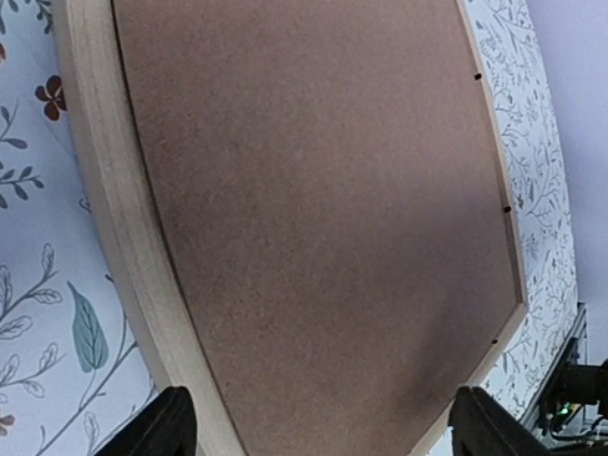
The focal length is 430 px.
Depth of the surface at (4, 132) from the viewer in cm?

12.6 cm

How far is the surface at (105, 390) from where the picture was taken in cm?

14.8 cm

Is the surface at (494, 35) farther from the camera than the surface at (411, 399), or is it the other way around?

the surface at (494, 35)

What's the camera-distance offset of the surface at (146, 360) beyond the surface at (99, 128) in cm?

3.2 cm

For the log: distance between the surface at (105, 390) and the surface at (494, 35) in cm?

52.0 cm

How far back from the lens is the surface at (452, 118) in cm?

29.7 cm

